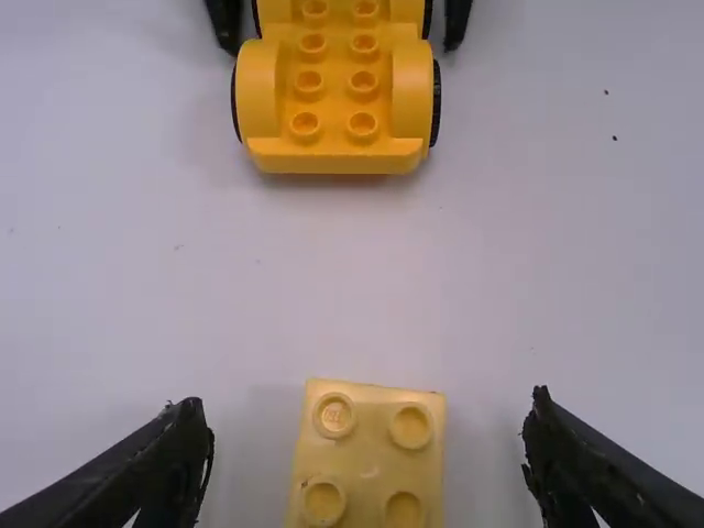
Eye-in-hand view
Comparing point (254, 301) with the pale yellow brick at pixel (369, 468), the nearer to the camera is the pale yellow brick at pixel (369, 468).
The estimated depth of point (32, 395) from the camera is 11 centimeters.
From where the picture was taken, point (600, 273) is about 13 centimeters away.
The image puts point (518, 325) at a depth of 12 centimeters.
